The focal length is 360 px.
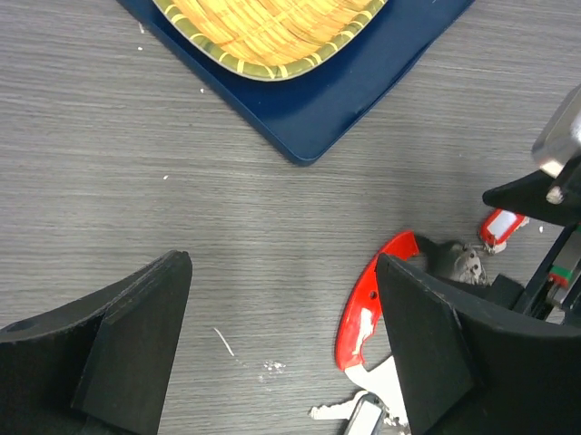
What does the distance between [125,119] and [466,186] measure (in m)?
0.27

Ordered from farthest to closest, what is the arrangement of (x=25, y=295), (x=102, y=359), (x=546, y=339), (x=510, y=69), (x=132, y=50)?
1. (x=510, y=69)
2. (x=132, y=50)
3. (x=25, y=295)
4. (x=102, y=359)
5. (x=546, y=339)

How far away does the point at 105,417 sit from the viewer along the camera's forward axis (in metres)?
0.08

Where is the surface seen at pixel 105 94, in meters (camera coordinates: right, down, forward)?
(-0.135, -0.091, 0.257)

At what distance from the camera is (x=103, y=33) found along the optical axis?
0.860 feet

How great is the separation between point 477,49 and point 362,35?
0.359 ft

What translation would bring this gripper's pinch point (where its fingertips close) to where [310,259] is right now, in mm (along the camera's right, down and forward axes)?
(17, 12, 117)

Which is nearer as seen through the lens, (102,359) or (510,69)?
(102,359)

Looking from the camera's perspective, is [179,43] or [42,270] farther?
[179,43]

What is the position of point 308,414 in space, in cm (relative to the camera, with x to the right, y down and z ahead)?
(1.2, 13.9, 25.1)

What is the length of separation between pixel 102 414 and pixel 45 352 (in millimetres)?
27

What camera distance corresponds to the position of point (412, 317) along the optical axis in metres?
0.11

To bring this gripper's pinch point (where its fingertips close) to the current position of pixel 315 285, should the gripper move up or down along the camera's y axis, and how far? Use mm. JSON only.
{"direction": "down", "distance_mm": 30}

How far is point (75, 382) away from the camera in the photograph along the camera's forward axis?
69 millimetres

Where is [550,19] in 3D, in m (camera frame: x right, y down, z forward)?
(0.245, -0.189, 0.334)

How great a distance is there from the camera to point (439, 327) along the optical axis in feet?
0.29

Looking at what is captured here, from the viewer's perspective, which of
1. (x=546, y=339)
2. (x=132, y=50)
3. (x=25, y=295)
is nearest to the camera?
(x=546, y=339)

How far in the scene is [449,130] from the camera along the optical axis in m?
0.30

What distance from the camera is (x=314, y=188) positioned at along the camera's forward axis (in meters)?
0.27

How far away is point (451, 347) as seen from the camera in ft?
0.27

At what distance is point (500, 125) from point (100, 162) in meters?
0.33

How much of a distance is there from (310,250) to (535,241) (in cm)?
19.7

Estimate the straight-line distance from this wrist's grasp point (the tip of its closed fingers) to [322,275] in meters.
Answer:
0.12

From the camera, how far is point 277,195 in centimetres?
26.8

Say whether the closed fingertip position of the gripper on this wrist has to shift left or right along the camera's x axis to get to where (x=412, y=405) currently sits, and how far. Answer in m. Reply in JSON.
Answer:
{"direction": "right", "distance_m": 0.041}

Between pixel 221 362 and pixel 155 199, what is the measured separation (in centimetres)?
12.4

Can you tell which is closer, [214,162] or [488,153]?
[214,162]
